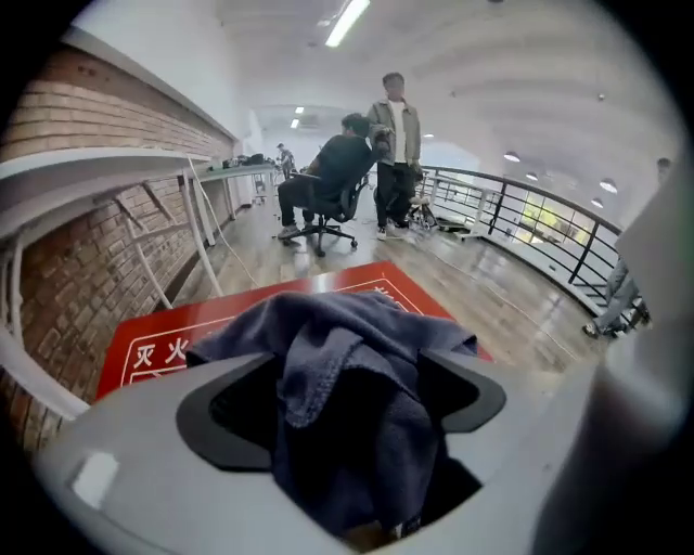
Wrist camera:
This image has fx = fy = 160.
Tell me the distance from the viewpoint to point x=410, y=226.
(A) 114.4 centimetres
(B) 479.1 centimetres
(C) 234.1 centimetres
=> C
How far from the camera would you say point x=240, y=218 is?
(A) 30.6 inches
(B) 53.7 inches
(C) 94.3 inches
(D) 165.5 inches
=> C
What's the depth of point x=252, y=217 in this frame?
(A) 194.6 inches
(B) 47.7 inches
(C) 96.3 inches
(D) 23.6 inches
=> C
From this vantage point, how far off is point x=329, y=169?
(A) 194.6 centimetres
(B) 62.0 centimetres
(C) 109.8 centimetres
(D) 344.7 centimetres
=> C
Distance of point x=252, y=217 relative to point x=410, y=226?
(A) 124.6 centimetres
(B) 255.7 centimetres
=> B
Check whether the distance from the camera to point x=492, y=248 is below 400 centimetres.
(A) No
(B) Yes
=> B
